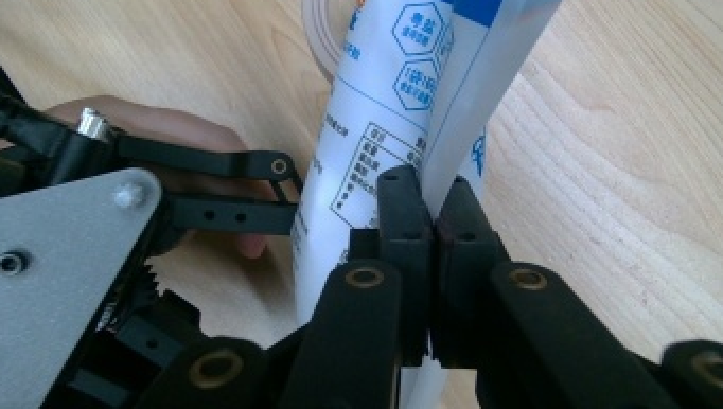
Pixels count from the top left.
Q: Does the camera see point x=688, y=30 from a shorter distance than the pouch @ x=431, y=51?
A: no
Q: If I'm looking through this camera, how far away is point x=643, y=229? Report lengths in inches.
A: 9.9 in
Q: From the camera, how far is point x=217, y=331? Report lengths in inches.
A: 10.3 in
Q: How far away from the viewer does point x=327, y=291 sit? Report lengths in inches.
A: 2.8 in
Q: Could you estimate how far point x=711, y=140 is from the camera? Report lengths in inches.
A: 9.9 in
Q: What's the length of the vector from the pouch @ x=431, y=51 to point x=213, y=34? Report lengths in inches.
A: 7.6 in
Q: Find the distance between point x=213, y=34 and the camera. Report lengths in inches.
A: 10.5 in
Q: depth of point x=221, y=257
Report lengths in inches.
A: 10.3 in
